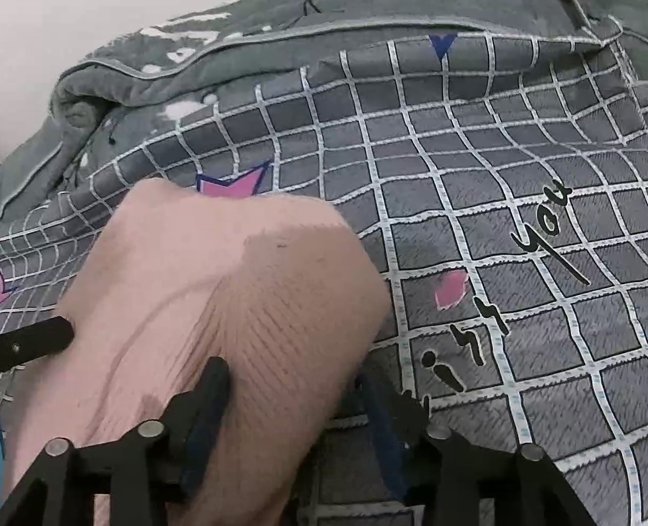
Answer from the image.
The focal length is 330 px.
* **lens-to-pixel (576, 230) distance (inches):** 6.4
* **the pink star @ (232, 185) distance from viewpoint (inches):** 11.6
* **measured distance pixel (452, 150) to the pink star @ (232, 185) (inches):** 7.8
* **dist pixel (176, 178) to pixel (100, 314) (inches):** 8.4
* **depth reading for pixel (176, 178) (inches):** 12.7
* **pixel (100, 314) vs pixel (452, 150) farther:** pixel (452, 150)
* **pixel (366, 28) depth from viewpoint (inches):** 9.7
